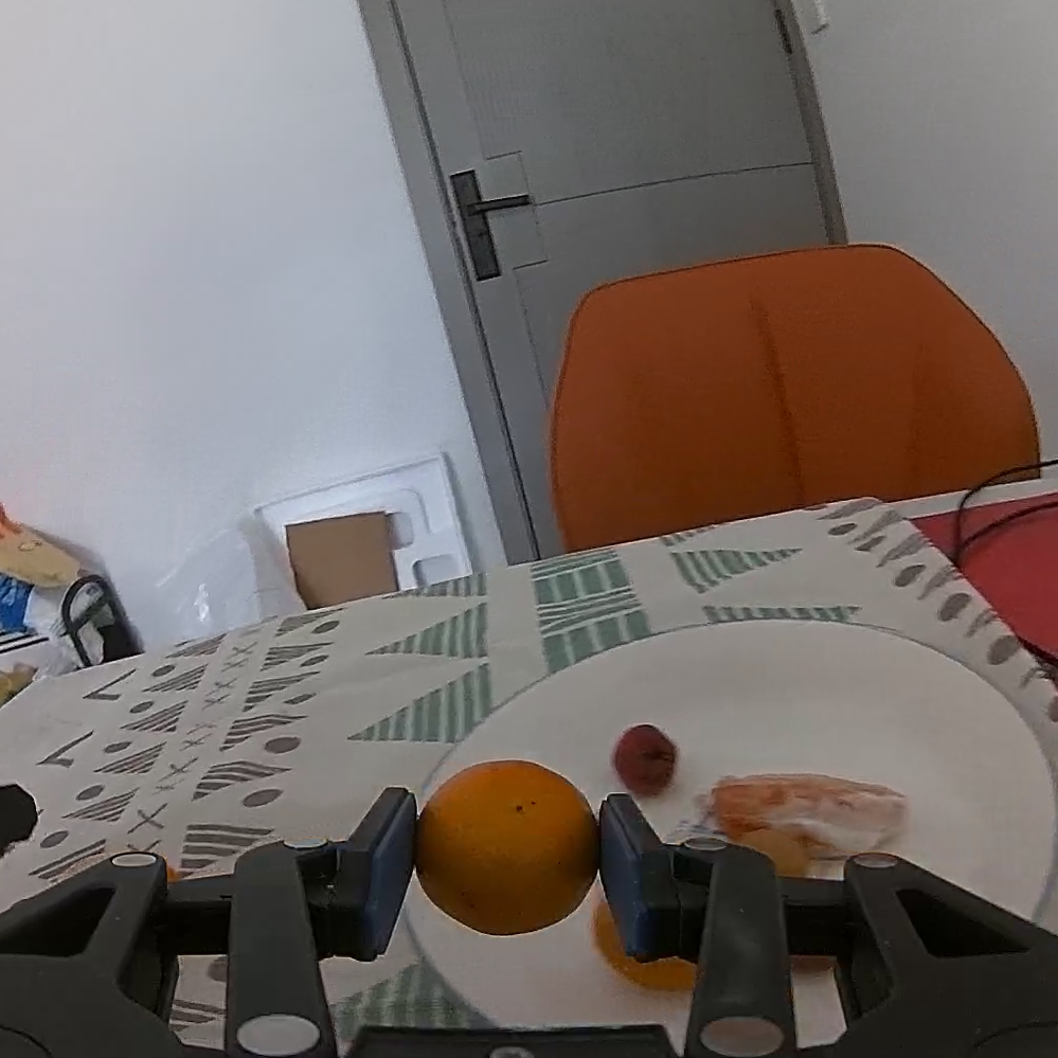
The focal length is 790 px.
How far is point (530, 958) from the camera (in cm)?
21.6
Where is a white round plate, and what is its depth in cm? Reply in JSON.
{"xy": [978, 713], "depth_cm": 22.9}
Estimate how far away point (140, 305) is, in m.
1.53
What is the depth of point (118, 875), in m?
0.08
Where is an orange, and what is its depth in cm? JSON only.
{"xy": [509, 847], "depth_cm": 11.7}
